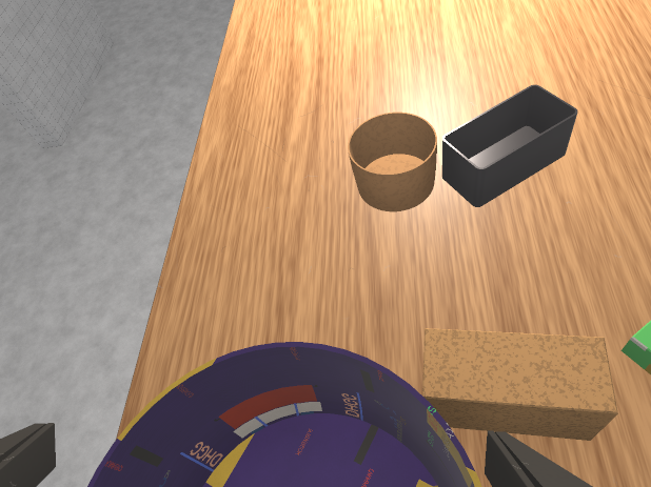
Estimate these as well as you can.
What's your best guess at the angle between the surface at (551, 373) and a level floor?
0 deg
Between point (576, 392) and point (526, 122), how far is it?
27.3cm
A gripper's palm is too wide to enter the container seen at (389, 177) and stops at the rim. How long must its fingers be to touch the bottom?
4.7cm
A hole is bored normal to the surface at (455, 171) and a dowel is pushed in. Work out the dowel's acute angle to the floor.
0 deg
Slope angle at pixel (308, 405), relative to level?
81 deg
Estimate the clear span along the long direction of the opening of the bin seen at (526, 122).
9.7cm
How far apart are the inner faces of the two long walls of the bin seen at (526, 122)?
4.6cm
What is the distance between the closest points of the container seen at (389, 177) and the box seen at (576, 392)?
13.7cm
